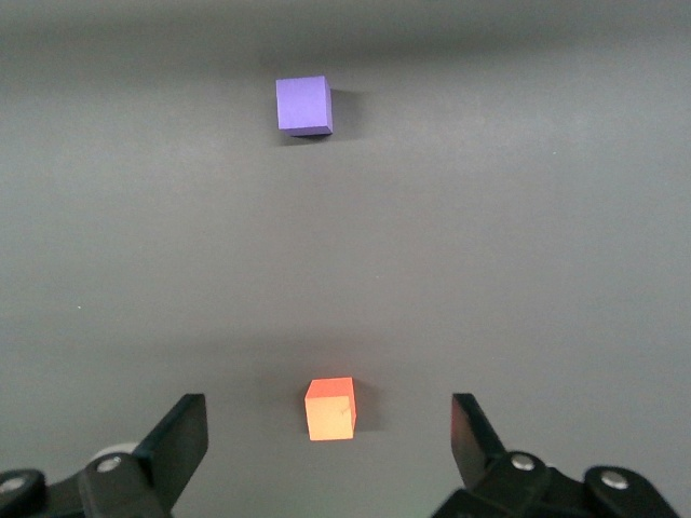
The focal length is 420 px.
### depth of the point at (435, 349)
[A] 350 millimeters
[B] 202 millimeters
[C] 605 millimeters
C

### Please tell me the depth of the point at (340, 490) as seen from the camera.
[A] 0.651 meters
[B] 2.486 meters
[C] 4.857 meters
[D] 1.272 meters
A

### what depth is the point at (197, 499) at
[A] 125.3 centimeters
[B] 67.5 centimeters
B

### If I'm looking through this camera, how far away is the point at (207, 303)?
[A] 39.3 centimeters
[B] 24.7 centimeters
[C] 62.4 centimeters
C

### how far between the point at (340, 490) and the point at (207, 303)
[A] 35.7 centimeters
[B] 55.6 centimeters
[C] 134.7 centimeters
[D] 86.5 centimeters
A

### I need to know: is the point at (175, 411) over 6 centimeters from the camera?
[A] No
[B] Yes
B

